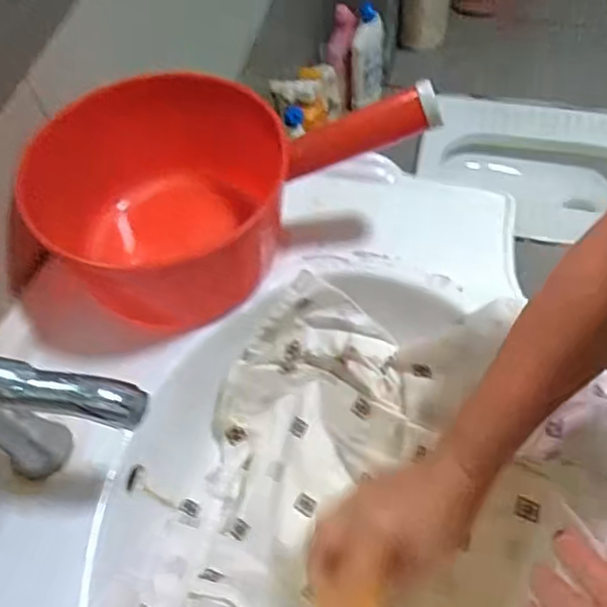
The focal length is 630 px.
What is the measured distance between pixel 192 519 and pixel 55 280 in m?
0.23

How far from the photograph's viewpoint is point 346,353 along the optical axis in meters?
0.55

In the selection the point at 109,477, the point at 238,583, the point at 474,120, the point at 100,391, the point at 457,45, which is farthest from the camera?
the point at 457,45

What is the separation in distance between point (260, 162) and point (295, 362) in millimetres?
178

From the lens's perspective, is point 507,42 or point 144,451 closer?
point 144,451

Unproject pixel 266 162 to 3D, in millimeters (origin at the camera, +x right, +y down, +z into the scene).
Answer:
(-32, -121, 543)

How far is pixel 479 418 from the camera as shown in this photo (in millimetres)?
395

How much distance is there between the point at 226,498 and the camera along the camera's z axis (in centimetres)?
55.7

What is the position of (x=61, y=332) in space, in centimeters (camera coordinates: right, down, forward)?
(-19.8, 2.4, 51.9)

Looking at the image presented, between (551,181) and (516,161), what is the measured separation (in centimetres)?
9.2

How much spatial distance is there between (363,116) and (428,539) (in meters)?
0.28

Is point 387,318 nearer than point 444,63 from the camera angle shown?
Yes

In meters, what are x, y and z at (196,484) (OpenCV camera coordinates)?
(-0.092, 0.156, 0.542)

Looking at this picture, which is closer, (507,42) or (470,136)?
(470,136)

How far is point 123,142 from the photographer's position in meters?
0.51

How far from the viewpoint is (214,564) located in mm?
498

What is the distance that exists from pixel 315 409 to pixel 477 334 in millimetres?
159

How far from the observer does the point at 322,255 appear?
537 mm

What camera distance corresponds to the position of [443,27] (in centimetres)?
154.0

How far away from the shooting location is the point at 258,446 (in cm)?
56.4

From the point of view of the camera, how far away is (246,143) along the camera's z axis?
1.747 ft

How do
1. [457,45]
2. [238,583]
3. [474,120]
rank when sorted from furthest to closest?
[457,45], [474,120], [238,583]

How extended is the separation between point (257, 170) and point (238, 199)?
0.03m
